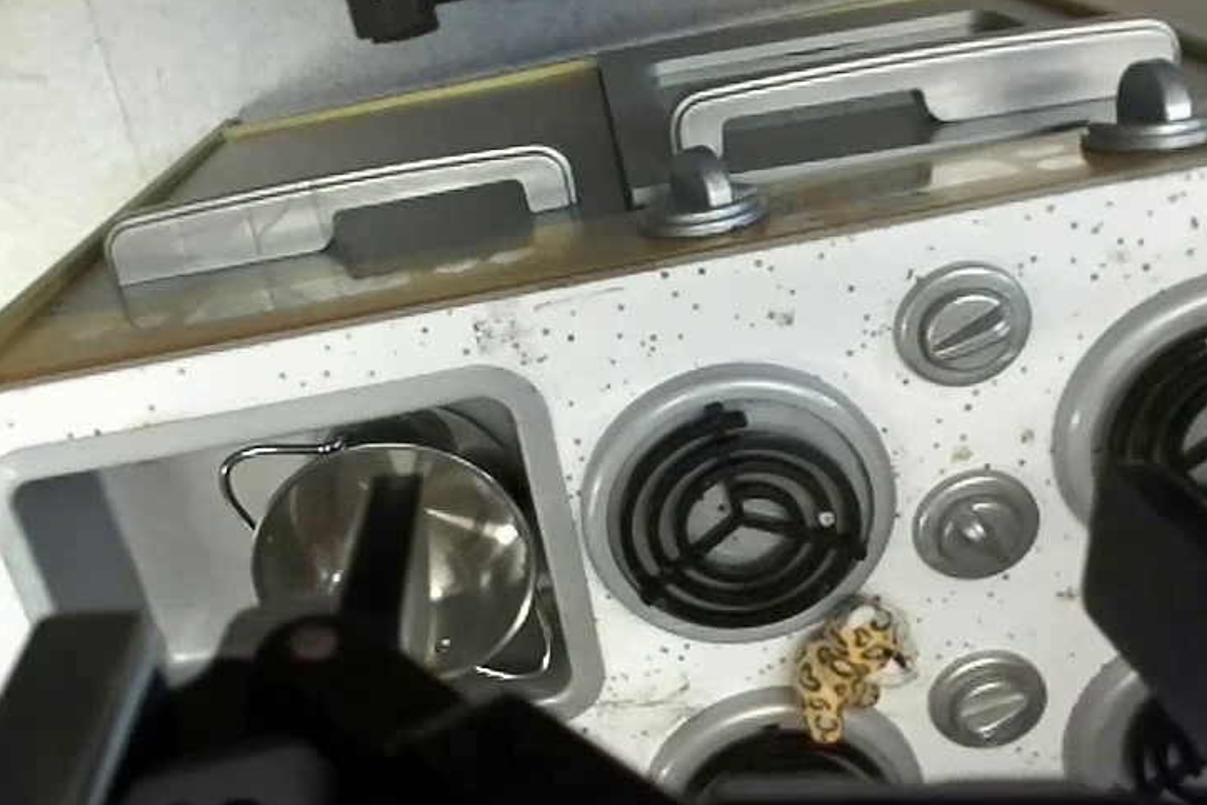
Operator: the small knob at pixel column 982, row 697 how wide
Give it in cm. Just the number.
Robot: 4.9
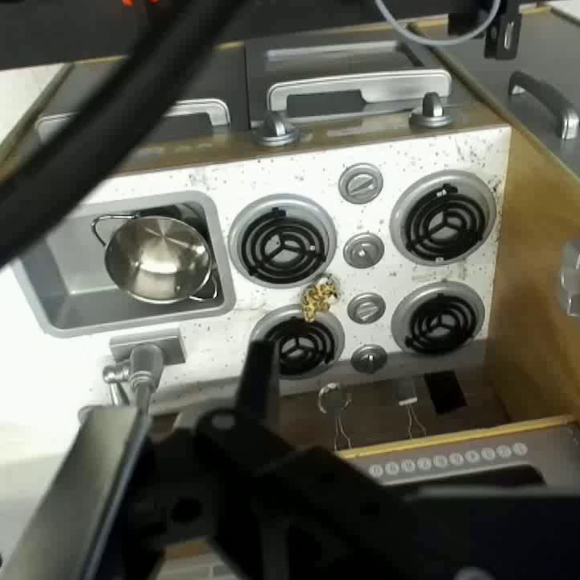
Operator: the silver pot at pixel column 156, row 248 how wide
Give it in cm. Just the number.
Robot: 12.9
